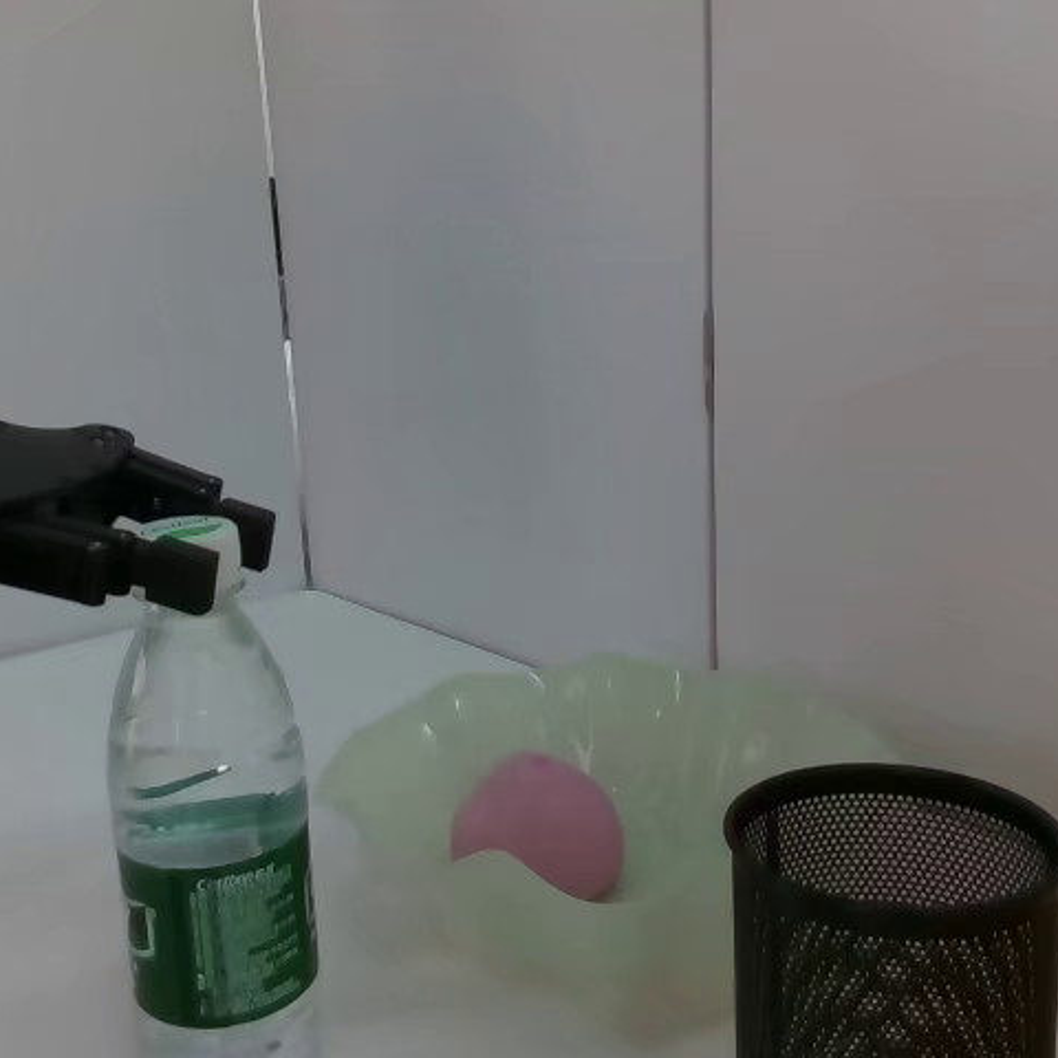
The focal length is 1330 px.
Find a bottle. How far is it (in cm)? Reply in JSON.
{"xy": [206, 739], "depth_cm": 38.7}
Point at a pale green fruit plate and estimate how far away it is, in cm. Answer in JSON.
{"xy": [675, 739], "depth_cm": 59.1}
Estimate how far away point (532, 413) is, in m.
0.72
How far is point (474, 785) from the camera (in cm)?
53.1
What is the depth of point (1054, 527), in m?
0.49
